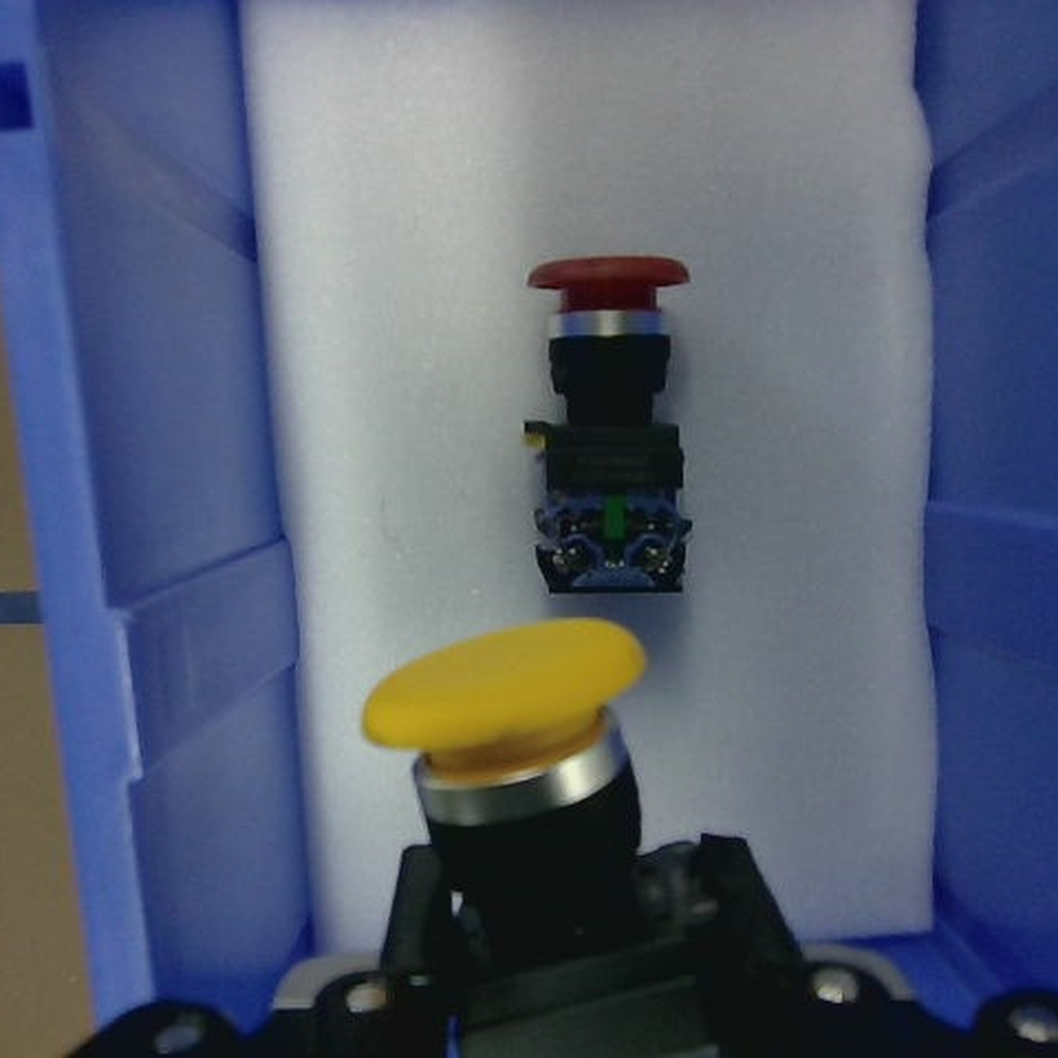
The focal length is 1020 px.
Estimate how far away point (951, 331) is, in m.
0.250
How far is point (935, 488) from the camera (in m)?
0.263
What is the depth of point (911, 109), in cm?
25.5
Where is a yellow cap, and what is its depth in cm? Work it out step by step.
Position in the image: (510, 699)
Endpoints: (367, 732), (642, 671)
Apparent size = sqrt((642 - 367)^2 + (732 - 671)^2) = 282 px
Physical size: about 4.1 cm
Distance = focal length * physical size / apparent size = 1020 * 4.1 / 282 = 14.8 cm
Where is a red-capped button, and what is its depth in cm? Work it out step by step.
Position in the image: (594, 285)
Endpoints: (530, 285), (686, 281)
Apparent size = sqrt((686 - 530)^2 + (285 - 281)^2) = 156 px
Physical size: about 3.6 cm
Distance = focal length * physical size / apparent size = 1020 * 3.6 / 156 = 23.5 cm
